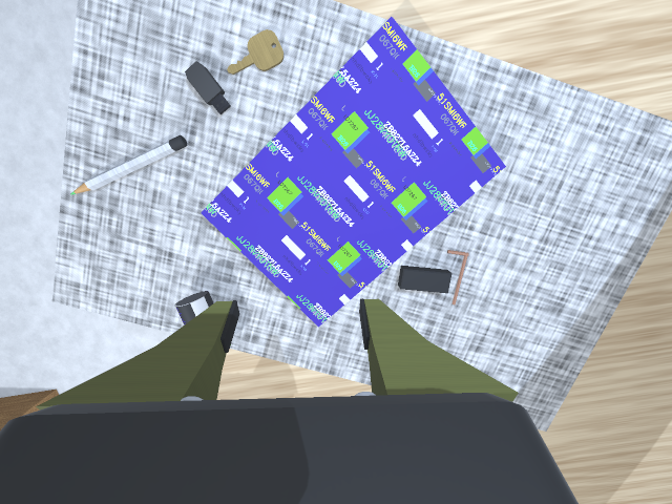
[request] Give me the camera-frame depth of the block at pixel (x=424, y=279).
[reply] 11.6 in
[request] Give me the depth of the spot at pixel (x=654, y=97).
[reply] 10.6 in
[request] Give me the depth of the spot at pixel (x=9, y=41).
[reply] 41.7 in
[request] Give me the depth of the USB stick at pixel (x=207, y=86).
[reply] 10.2 in
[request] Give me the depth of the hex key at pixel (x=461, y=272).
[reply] 12.0 in
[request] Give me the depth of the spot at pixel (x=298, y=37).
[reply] 10.2 in
